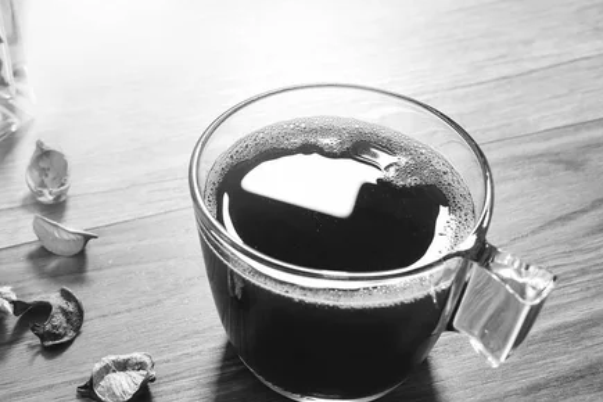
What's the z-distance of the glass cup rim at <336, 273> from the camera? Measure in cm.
40.8

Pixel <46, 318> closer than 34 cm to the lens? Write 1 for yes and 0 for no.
0

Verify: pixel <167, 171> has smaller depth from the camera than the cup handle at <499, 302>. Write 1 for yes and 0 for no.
0

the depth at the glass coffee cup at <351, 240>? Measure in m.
0.437

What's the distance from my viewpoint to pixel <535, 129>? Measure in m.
0.556

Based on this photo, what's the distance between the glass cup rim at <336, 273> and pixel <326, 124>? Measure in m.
0.083

